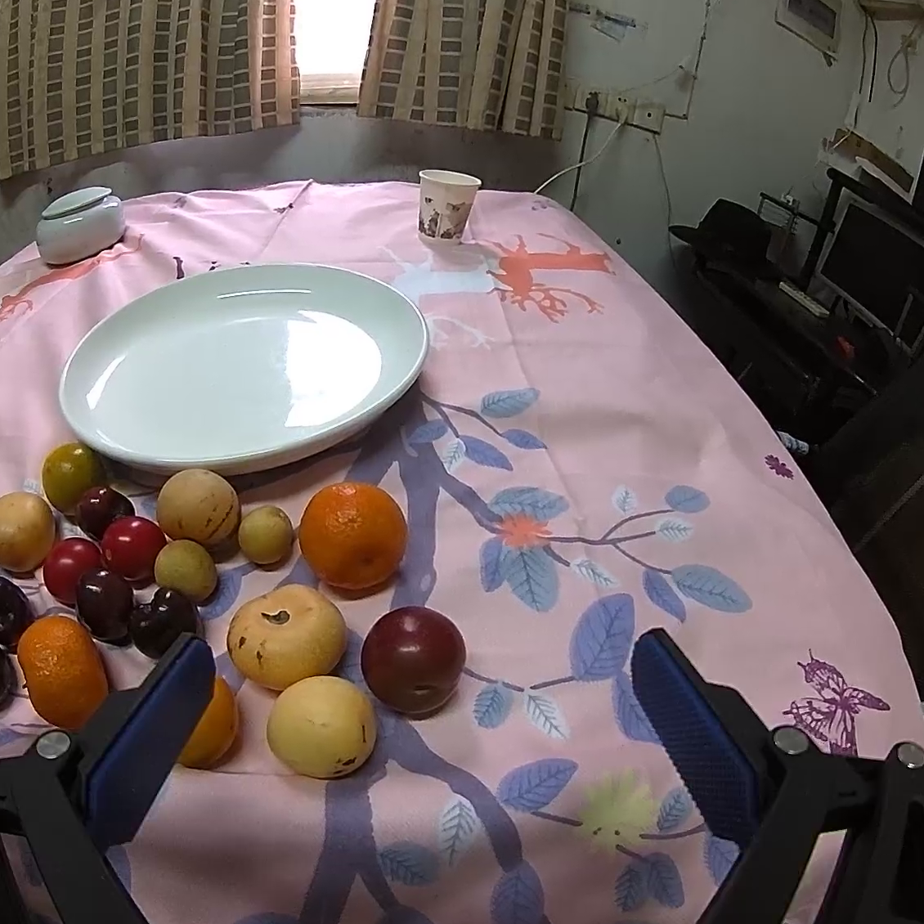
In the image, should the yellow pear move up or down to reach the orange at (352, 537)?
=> Up.
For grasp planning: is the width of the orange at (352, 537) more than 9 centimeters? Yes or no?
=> No.
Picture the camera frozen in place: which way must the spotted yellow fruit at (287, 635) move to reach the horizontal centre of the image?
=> Right.
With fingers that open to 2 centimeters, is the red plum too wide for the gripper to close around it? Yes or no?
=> Yes.
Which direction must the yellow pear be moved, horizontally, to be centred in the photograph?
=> Right.
